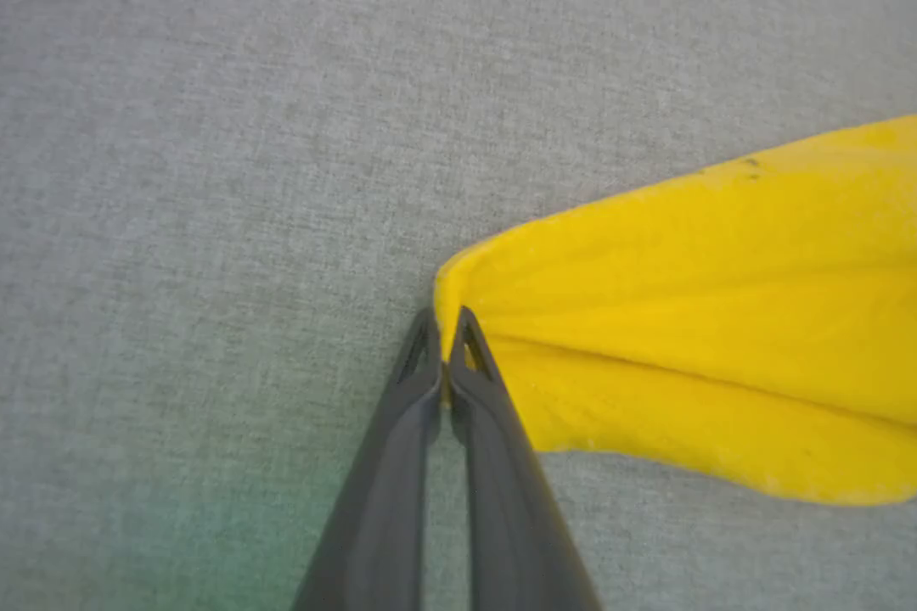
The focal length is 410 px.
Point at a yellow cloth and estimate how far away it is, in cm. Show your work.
Pixel: (726, 315)
Opposite edges: (697, 172), (761, 490)
Size in pixels = √((761 - 697)² + (490 - 172)²) = 324 px
Physical size ≈ 8.7 cm
Distance from the camera = focal length × physical size / size in pixels = 410 × 8.7 / 324 = 11.0 cm
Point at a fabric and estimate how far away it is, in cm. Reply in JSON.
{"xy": [198, 175], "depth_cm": 10.3}
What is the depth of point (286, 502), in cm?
9.1
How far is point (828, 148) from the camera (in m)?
0.127
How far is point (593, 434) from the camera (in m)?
0.100
